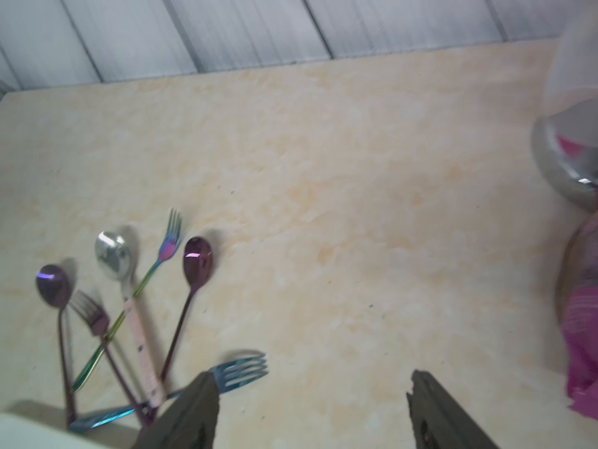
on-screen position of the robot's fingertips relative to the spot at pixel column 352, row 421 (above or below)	Above.
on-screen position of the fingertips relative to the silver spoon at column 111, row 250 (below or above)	Below.
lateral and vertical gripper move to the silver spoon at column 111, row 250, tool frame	25 centimetres to the left / 9 centimetres down.
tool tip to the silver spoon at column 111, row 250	34 centimetres.
